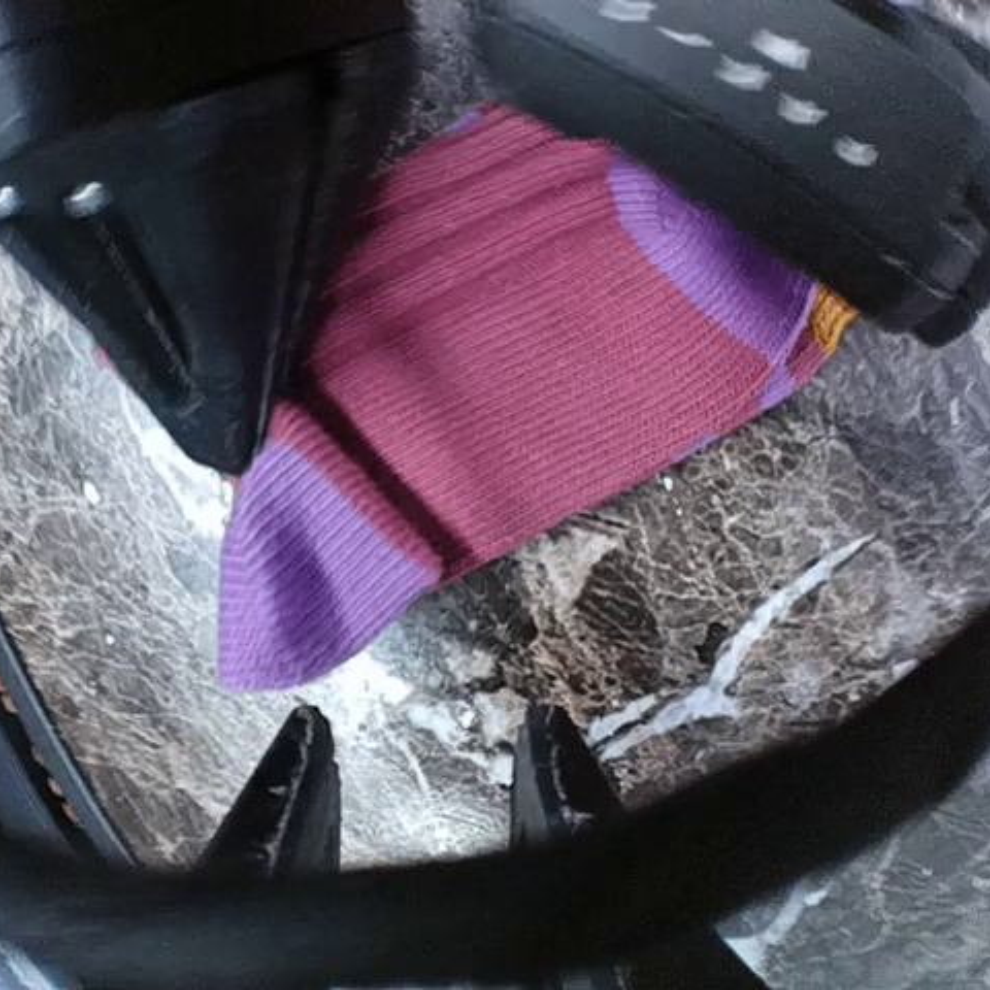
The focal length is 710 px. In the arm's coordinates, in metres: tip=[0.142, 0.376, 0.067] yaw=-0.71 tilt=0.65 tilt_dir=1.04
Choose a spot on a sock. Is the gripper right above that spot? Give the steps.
Sock: pixel (547, 328)
Spot straight below the gripper: (468, 658)
Offset right in the image ≈ 0.015 m
Offset up in the image ≈ 0.062 m
Image right, in the arm's axes = (cos(yaw), sin(yaw)) = (cos(-0.71), sin(-0.71)) = (0.758, -0.652)
Image up, in the arm's axes = (-sin(yaw), cos(yaw)) = (0.652, 0.758)
Move = offset right × image right + offset up × image up = 0.015 × (0.758, -0.652) + 0.062 × (0.652, 0.758) = (0.052, 0.037) m
Goal = tip + move = (0.142, 0.376) + (0.052, 0.037) = (0.194, 0.413) m
Length of the move = √(0.052² + 0.037²) = 0.064 m
Lined up (within 0.02 m)? 0.064 ≥ 0.02, so no
